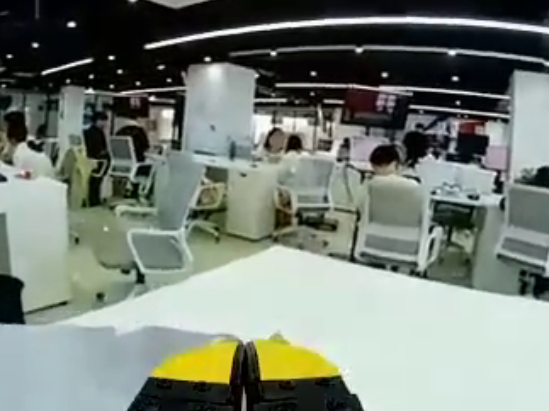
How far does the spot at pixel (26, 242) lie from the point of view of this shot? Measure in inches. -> About 64.3 in
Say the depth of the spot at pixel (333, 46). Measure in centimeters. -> About 484.2 cm
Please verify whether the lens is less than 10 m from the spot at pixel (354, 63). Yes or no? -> Yes
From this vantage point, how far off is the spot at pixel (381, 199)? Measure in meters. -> About 2.365 m
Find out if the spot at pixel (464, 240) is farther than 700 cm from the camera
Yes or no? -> No
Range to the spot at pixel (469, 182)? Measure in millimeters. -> About 3110 mm
